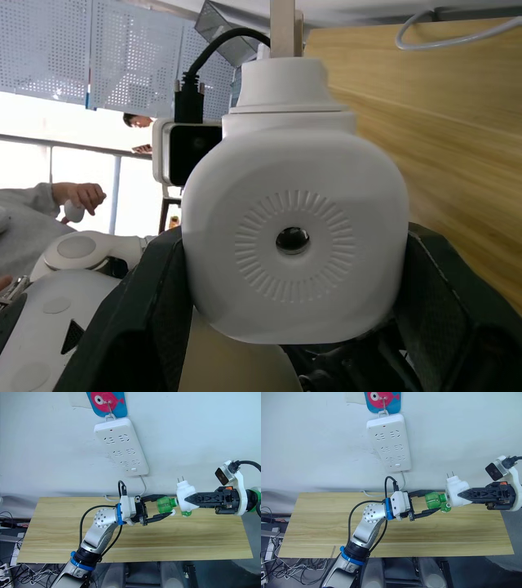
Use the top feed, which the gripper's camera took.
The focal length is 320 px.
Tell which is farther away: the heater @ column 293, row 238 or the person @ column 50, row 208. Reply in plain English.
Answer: Checking the heater @ column 293, row 238 against the person @ column 50, row 208, the farther from the camera turns out to be the person.
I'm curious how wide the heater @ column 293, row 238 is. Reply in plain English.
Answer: The real width of the heater @ column 293, row 238 is roughly 5.4 centimetres.
